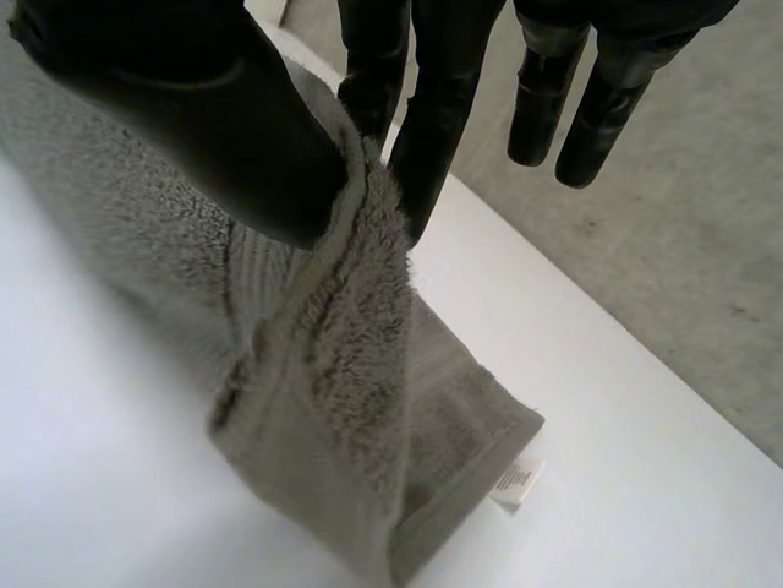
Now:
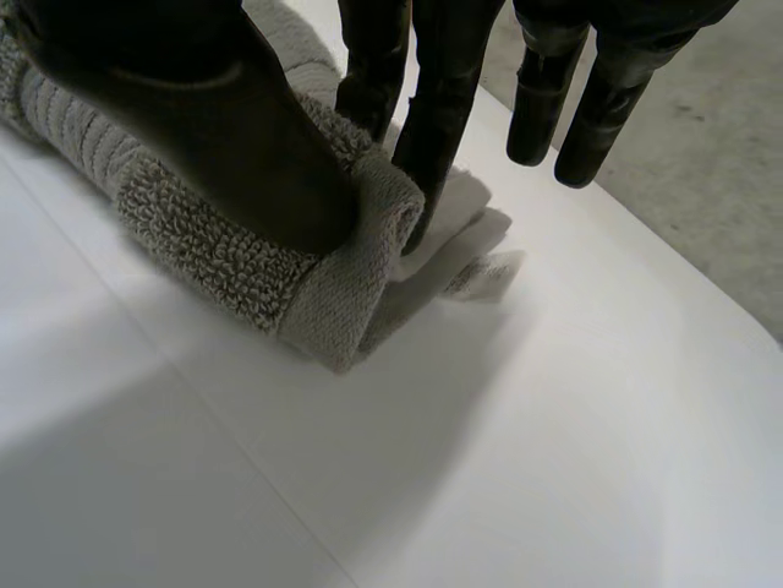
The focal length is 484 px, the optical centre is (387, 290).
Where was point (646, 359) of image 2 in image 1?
[698, 552]
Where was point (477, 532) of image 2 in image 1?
out of view
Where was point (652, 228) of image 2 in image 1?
[716, 408]
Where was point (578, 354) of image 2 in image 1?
[631, 545]
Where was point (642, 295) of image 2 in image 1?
[698, 484]
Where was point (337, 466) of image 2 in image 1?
out of view
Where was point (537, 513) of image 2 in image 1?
out of view
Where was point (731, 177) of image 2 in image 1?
out of view
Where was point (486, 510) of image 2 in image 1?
out of view
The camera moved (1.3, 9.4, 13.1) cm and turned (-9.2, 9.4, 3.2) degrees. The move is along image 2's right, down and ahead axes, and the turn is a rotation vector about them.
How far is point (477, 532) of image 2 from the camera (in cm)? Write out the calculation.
Same point in image 1: out of view, so can't triangulate
Estimated depth ≈ 23.1 cm
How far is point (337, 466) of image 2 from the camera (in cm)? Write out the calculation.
Same point in image 1: out of view, so can't triangulate
Estimated depth ≈ 21.6 cm
